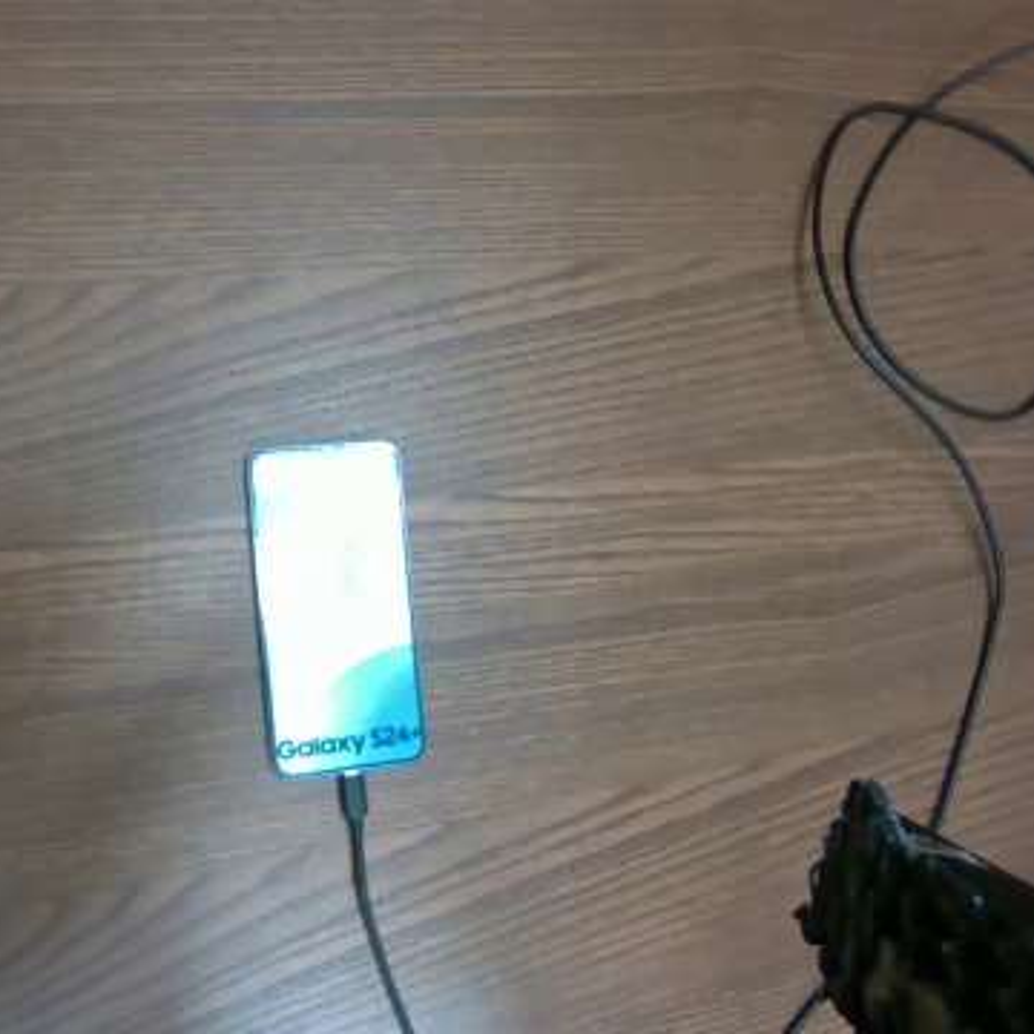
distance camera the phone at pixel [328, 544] About 45.4 cm.
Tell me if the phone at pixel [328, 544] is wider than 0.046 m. Yes.
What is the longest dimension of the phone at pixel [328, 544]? About 15.5 cm.
